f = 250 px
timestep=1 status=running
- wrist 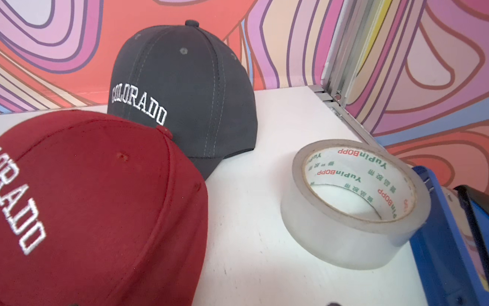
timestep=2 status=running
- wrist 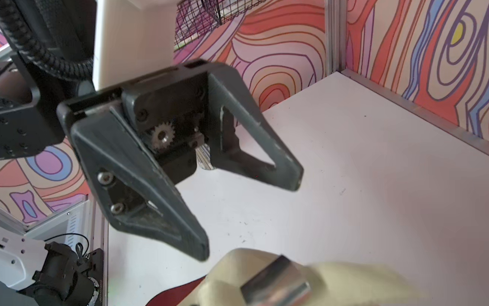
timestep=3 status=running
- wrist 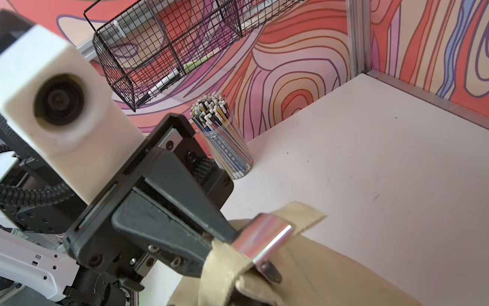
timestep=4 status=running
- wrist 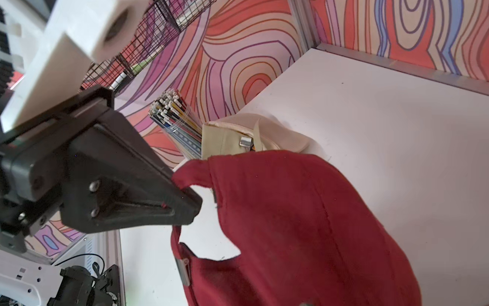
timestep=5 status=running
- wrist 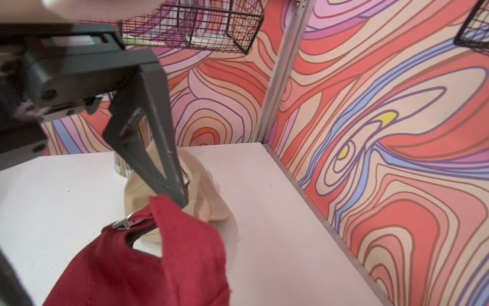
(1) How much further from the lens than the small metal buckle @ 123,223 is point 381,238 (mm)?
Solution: 383
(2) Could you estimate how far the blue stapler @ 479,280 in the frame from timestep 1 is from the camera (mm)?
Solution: 179
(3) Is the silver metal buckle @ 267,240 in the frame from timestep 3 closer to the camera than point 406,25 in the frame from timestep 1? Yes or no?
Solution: yes
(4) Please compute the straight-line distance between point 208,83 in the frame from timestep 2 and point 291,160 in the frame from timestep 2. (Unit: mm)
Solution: 72
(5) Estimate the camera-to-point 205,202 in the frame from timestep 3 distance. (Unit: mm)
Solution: 121
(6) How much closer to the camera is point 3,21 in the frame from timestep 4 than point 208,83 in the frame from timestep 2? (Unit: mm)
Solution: 58
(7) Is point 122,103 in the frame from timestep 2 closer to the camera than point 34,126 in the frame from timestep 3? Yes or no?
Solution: no
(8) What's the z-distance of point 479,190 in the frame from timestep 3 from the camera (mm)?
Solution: 435
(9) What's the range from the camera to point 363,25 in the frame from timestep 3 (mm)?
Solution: 689
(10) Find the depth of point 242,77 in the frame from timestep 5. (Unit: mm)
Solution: 710
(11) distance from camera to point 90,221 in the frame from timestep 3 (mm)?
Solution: 125
